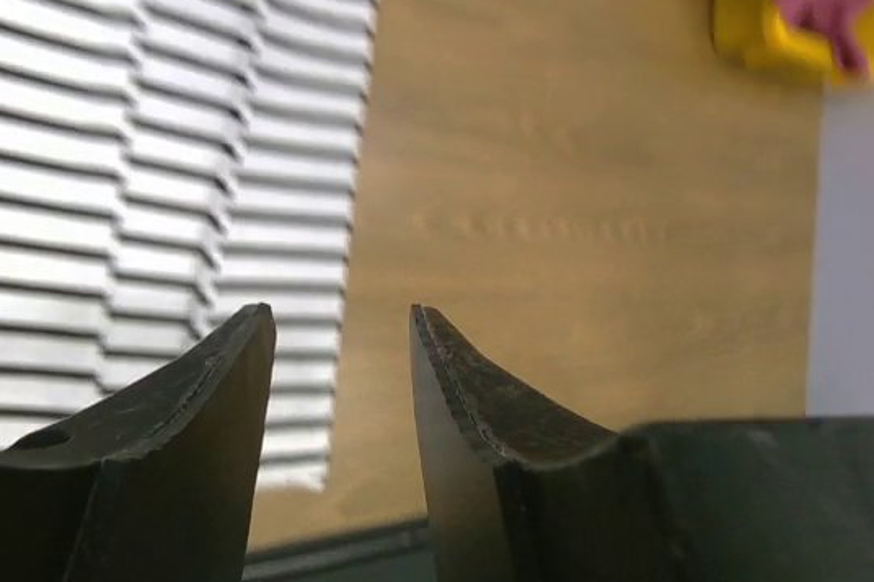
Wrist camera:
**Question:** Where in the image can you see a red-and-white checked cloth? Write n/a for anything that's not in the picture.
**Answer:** n/a

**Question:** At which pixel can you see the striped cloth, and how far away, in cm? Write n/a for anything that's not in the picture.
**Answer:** 134,95, 31 cm

